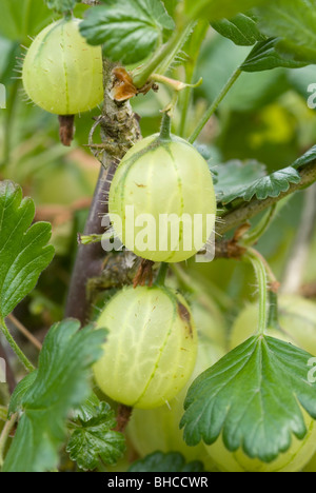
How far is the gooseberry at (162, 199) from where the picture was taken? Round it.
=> 15 cm.
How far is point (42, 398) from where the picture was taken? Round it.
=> 15 cm.
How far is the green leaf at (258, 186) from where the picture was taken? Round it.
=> 17 cm.
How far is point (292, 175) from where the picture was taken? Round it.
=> 17 cm.
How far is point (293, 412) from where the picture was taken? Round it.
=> 15 cm.
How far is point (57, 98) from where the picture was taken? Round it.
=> 16 cm.
